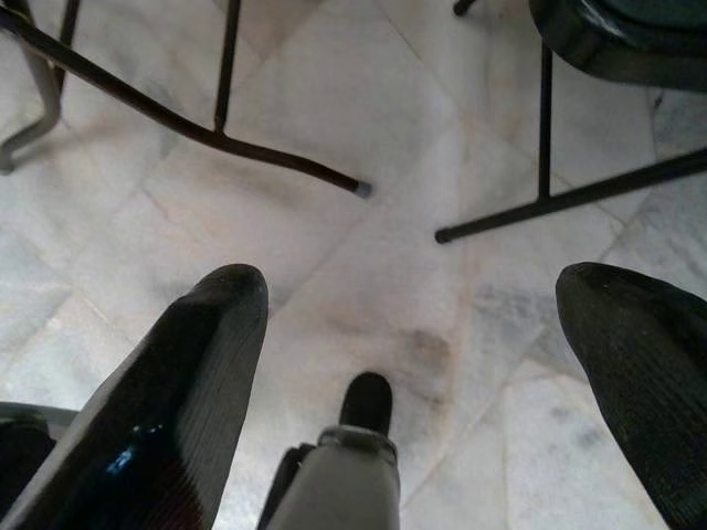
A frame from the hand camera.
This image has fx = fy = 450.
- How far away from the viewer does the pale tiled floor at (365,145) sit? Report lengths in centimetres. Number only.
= 72.6
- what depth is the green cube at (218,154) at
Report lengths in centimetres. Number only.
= Green cube not visible
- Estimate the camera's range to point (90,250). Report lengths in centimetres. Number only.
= 71.9
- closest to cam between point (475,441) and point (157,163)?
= point (475,441)
